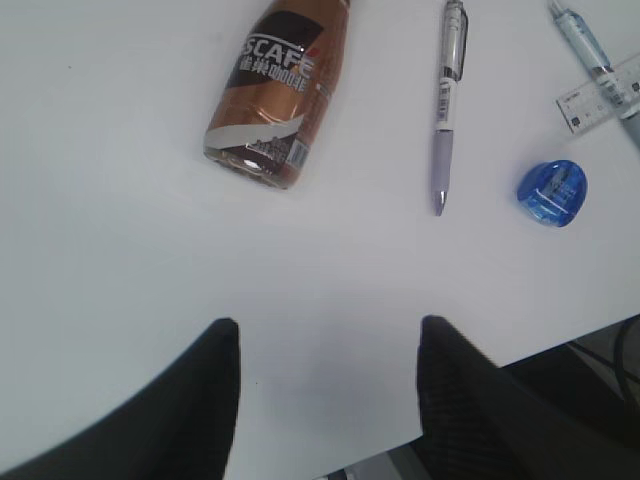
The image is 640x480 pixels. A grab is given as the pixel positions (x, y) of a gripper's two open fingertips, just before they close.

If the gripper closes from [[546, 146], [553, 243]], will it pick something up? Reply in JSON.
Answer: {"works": true}

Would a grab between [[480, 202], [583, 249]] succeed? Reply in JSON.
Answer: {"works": false, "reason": "slips"}

